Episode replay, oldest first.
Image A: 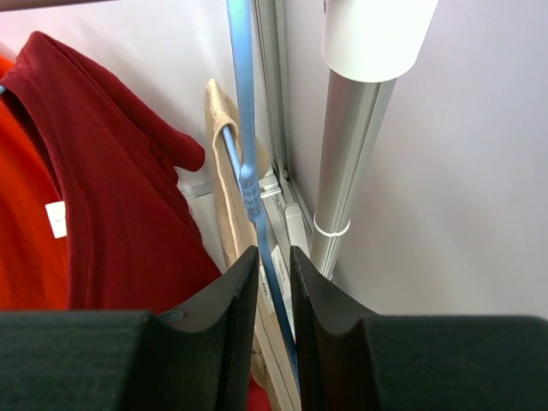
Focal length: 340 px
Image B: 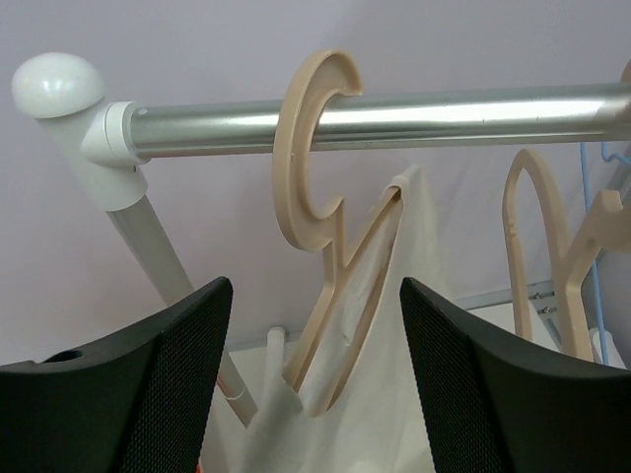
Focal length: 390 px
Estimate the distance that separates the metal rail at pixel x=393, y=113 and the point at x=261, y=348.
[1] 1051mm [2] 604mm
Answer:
2
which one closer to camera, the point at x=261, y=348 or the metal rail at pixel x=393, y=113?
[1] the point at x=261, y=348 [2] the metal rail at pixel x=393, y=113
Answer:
2
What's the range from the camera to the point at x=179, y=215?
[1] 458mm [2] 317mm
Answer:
1
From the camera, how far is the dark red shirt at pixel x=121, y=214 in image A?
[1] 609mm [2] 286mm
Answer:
2
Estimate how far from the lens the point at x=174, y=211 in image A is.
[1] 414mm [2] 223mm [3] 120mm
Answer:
1
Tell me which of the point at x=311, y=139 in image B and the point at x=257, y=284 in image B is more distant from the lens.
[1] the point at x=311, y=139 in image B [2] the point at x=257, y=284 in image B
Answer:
2
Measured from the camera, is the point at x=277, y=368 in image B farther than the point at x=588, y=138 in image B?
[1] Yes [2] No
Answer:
1
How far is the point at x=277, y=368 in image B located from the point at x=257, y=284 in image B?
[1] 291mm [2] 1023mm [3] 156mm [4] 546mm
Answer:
3
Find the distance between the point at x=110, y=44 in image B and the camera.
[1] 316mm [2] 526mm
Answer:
1
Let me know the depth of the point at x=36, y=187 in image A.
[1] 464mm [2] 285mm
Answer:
2
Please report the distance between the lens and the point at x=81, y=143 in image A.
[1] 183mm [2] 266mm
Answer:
2
